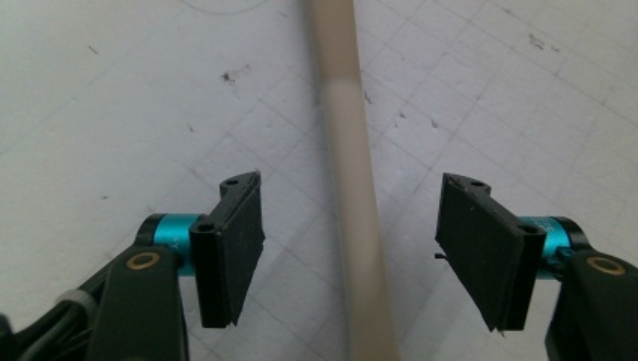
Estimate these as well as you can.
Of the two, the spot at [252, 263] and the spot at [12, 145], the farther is the spot at [12, 145].
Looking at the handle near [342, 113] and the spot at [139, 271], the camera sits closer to the spot at [139, 271].
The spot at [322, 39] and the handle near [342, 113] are 3.3 cm apart.
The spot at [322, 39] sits 13.3 cm from the camera.
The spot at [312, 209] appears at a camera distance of 12.2 cm.
